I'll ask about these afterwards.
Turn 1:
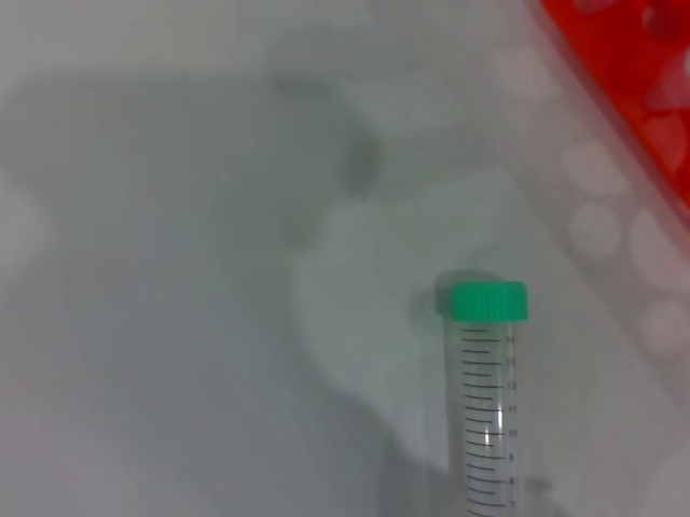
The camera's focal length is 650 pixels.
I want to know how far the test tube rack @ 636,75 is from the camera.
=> The test tube rack @ 636,75 is at a depth of 196 millimetres.
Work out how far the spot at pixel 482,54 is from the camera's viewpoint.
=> The distance between the camera and the spot at pixel 482,54 comes out to 206 millimetres.
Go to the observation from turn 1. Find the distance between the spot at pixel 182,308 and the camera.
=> The spot at pixel 182,308 lies at roughly 188 millimetres from the camera.
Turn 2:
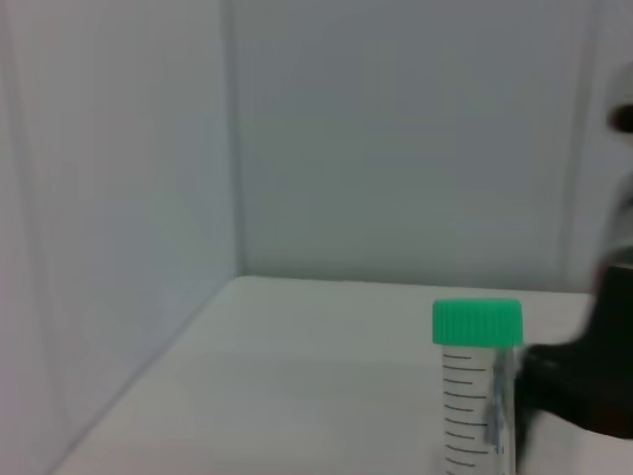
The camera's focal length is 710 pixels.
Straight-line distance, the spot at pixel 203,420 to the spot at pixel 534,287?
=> Taking depth into account, the spot at pixel 203,420 and the spot at pixel 534,287 are 437 millimetres apart.
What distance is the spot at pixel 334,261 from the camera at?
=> The distance between the lens and the spot at pixel 334,261 is 883 millimetres.
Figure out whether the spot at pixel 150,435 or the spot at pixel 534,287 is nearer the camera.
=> Comparing the spot at pixel 534,287 and the spot at pixel 150,435, the smaller distance from the camera belongs to the spot at pixel 150,435.
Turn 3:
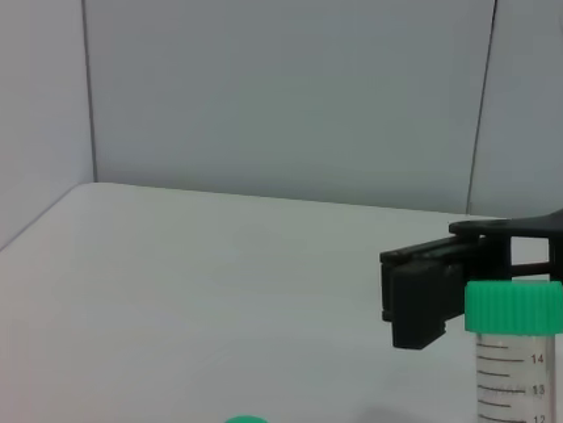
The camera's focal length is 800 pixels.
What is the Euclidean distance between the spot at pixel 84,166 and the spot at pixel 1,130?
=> The distance separating the spot at pixel 84,166 and the spot at pixel 1,130 is roughly 170 millimetres.
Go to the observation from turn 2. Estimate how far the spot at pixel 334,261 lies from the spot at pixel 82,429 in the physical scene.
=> The segment joining the spot at pixel 82,429 and the spot at pixel 334,261 has a length of 393 millimetres.
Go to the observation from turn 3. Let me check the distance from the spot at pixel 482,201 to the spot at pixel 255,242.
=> In the real scene, the spot at pixel 482,201 and the spot at pixel 255,242 are separated by 249 millimetres, point to point.
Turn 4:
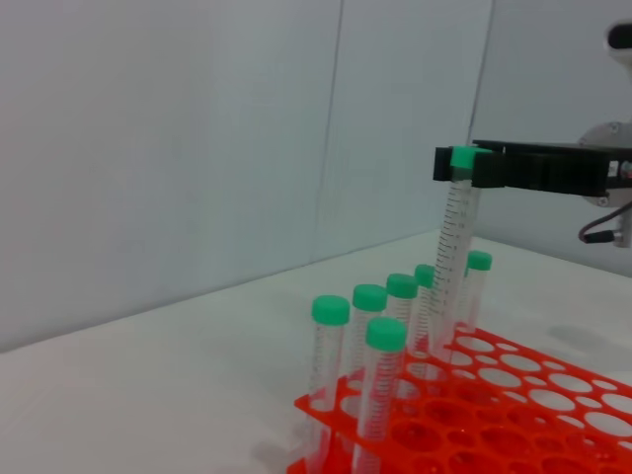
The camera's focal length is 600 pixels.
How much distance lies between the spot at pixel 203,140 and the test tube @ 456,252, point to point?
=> In the real scene, the spot at pixel 203,140 and the test tube @ 456,252 are separated by 287 millimetres, point to point.
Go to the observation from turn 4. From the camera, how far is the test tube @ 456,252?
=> The estimated depth of the test tube @ 456,252 from the camera is 401 millimetres.
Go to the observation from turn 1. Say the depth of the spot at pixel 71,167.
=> The distance from the camera to the spot at pixel 71,167 is 186 millimetres.
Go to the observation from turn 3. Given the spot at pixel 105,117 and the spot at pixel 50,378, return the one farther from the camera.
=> Out of the spot at pixel 105,117 and the spot at pixel 50,378, the one further from the camera is the spot at pixel 105,117.
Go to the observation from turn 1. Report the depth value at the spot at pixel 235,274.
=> The camera sees the spot at pixel 235,274 at a depth of 190 millimetres.
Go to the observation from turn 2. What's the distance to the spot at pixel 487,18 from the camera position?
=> The distance between the lens and the spot at pixel 487,18 is 754 millimetres.
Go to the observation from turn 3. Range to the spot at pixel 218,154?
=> The camera depth at the spot at pixel 218,154 is 816 millimetres.
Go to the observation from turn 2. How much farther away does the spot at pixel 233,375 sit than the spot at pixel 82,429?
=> Seen from the camera, the spot at pixel 233,375 lies further off than the spot at pixel 82,429 by about 89 millimetres.
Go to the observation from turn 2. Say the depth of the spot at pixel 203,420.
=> The spot at pixel 203,420 is at a depth of 599 millimetres.
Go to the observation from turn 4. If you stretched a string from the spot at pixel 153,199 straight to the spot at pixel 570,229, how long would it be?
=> Going straight from the spot at pixel 153,199 to the spot at pixel 570,229 covers 671 millimetres.
